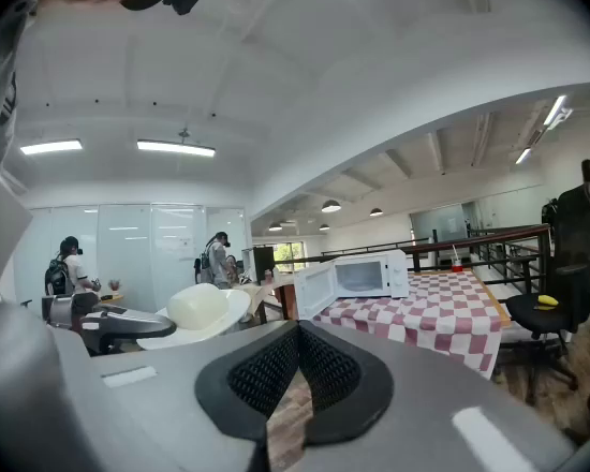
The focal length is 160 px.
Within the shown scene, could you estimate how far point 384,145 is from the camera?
5.243 ft

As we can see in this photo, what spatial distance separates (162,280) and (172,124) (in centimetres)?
296.7

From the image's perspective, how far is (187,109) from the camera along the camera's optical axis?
2141 millimetres

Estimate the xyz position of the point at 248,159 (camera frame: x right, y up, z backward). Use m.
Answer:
(-1.230, 2.017, -3.958)

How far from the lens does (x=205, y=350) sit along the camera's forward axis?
0.066m

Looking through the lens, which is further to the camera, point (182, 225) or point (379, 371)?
point (182, 225)

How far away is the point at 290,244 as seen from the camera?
20.029 ft

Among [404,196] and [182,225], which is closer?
[182,225]

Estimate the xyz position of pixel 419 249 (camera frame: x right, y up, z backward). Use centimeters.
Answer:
(117.9, -12.5, -129.8)

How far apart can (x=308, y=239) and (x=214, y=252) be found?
4805 millimetres

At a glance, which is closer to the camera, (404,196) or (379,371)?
(379,371)

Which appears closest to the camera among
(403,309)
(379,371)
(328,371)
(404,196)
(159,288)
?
(379,371)

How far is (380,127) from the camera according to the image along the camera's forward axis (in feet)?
5.100

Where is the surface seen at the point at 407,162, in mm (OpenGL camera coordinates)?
(3510, 2328, -4227)

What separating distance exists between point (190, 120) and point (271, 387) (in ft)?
12.310

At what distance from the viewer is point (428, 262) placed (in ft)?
14.551

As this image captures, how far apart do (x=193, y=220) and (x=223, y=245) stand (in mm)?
1640

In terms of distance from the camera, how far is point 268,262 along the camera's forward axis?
7.447 feet

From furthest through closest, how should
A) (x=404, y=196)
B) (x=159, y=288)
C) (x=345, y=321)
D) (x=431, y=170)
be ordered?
(x=404, y=196), (x=431, y=170), (x=159, y=288), (x=345, y=321)

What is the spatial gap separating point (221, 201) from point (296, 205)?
3097 mm

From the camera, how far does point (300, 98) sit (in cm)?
246.1

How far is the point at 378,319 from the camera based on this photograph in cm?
62.6

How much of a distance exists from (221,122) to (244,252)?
2563 mm
